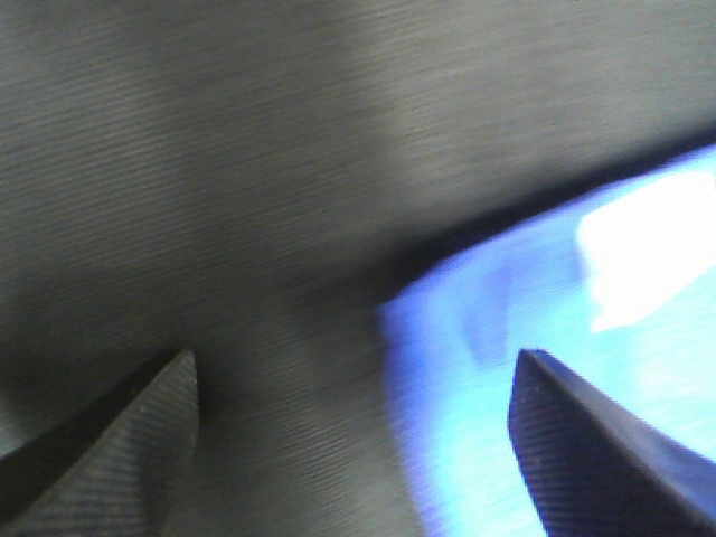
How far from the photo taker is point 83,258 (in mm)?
111

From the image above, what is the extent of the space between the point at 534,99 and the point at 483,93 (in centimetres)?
1.2

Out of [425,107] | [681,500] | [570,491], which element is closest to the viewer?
[681,500]

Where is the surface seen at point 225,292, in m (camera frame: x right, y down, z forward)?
(-0.028, 0.010, 0.118)

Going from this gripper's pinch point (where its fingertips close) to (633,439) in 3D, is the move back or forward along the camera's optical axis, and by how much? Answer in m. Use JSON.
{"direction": "back", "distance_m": 0.037}

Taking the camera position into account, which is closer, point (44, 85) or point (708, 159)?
point (44, 85)

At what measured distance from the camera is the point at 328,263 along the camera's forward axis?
0.399 ft

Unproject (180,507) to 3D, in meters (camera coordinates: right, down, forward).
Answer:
(-0.040, 0.060, 0.126)

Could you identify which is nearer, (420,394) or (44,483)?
(44,483)

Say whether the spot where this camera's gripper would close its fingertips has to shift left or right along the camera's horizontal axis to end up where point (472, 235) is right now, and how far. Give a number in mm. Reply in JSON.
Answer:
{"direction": "right", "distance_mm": 27}

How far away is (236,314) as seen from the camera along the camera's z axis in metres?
0.12

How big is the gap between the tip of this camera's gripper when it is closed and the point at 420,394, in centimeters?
2.0

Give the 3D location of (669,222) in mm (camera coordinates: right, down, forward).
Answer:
(77, -5, 136)

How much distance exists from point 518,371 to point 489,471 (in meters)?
0.04

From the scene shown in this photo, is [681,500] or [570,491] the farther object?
[570,491]

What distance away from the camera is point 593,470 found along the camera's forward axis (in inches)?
3.40

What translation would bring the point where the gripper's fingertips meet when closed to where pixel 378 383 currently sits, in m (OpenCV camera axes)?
(0.005, 0.001, 0.009)

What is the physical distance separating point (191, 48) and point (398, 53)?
41 millimetres

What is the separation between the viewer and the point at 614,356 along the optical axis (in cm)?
14.1

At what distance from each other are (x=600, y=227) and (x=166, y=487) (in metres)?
0.11

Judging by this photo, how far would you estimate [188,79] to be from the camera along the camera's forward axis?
0.353 feet

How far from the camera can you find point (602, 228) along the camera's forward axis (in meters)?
0.13

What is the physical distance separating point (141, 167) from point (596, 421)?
0.09 m

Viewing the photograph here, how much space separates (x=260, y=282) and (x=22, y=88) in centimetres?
5.7

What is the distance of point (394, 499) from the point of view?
0.452 ft

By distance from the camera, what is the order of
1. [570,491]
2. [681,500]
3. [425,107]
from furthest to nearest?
[425,107] > [570,491] > [681,500]

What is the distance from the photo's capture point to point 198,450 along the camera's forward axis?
0.406ft
